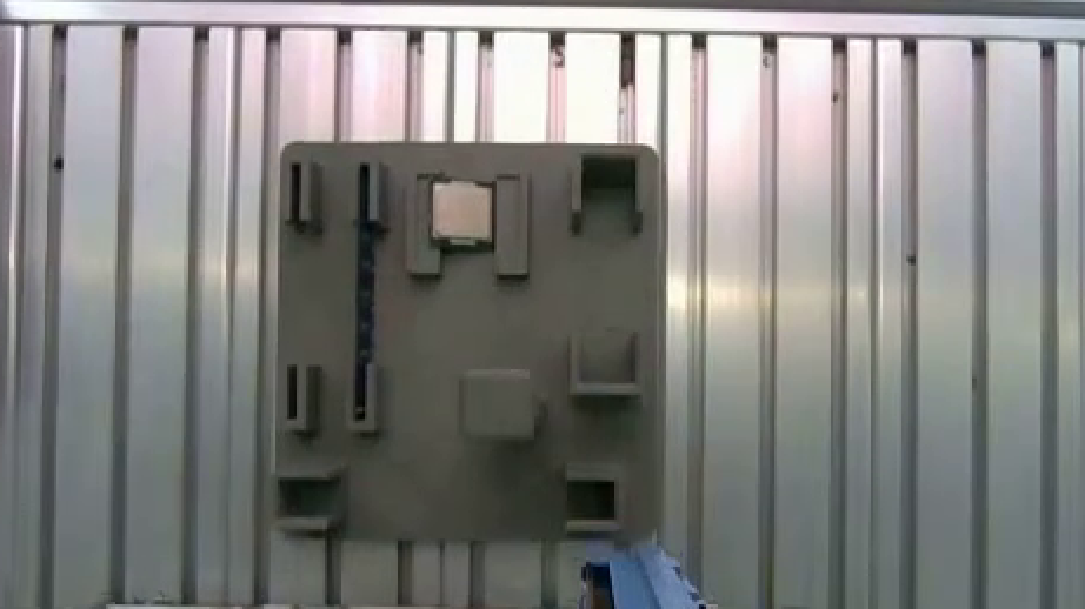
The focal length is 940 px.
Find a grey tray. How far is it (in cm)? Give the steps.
Pixel: (441, 490)
Opposite edges: (467, 144), (467, 544)
Size in the image = 544 - 144 = 400 px
Real size: about 21.9 cm
Distance from the camera = focal length * real size / size in the image = 940 * 21.9 / 400 = 51.5 cm
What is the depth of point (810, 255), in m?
0.525
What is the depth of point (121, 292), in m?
0.520
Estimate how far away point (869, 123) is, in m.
0.529
